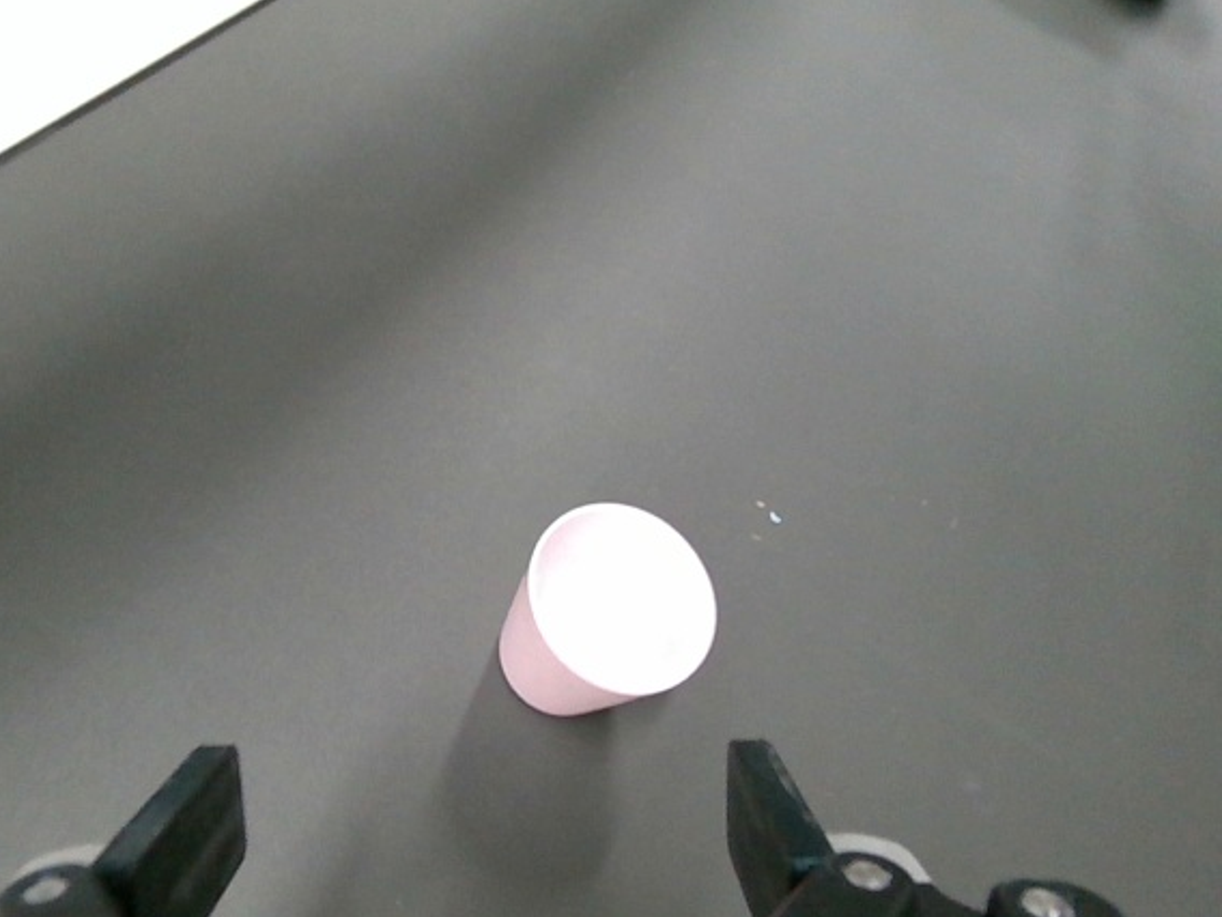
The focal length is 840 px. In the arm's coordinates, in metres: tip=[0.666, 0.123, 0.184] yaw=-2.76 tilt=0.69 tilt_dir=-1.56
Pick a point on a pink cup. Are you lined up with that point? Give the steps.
Pink cup: pixel (612, 614)
Going straight down, the gripper lands at: (380, 890)
Error right in the picture ≈ 0.089 m
Error up in the picture ≈ 0.108 m
Picture right, in the arm's axes = (cos(yaw), sin(yaw)) = (cos(-2.76), sin(-2.76)) = (-0.928, -0.372)
Picture up, in the arm's axes = (-sin(yaw), cos(yaw)) = (0.372, -0.928)
Move = error right × picture right + error up × picture up = 0.089 × (-0.928, -0.372) + 0.108 × (0.372, -0.928) = (-0.042, -0.133) m
New position = tip + move = (0.666, 0.123) + (-0.042, -0.133) = (0.624, -0.010) m
Length of the move = √((-0.042)² + (-0.133)²) = 0.139 m
Lined up (within 0.02 m)? 0.139 ≥ 0.02, so no
